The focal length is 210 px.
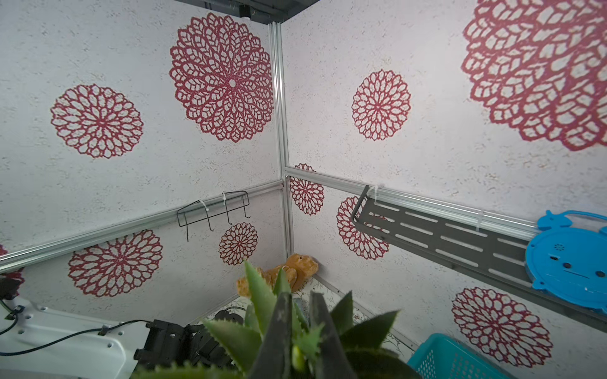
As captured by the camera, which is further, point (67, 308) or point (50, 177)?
point (67, 308)

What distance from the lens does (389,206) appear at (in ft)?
1.923

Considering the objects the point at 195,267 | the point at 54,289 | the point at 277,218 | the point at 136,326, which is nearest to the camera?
the point at 136,326

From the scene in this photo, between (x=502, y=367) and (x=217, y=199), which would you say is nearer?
(x=502, y=367)

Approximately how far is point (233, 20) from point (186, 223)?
2.121ft

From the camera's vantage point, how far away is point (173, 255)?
720 mm

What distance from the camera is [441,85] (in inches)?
18.28

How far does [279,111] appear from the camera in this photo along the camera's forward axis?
0.874 meters

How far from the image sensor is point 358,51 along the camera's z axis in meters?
0.588

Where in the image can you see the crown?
(262, 302)

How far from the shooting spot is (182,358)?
1.125 ft

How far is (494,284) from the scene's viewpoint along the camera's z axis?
389 millimetres

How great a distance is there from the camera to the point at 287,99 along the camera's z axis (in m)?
0.852

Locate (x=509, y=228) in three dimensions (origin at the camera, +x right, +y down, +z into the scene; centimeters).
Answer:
(40.6, 7.7, 41.2)

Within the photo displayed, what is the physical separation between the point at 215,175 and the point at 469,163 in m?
0.741

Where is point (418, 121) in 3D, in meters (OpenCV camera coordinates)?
(0.285, -0.145, 0.514)

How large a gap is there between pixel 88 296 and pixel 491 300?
1042 mm

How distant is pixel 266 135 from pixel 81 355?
0.737 meters
